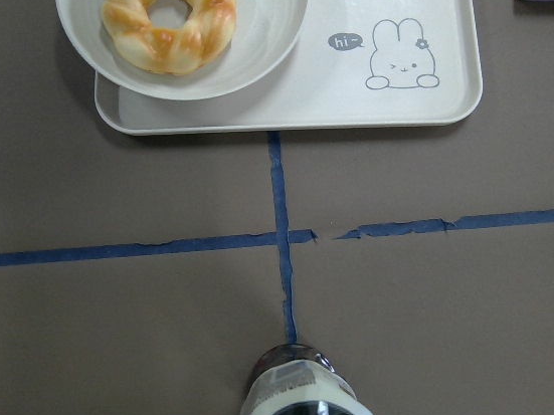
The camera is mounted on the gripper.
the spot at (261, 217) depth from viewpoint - 36.6 cm
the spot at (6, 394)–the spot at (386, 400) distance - 28.2 cm
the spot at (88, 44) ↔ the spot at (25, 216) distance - 14.4 cm
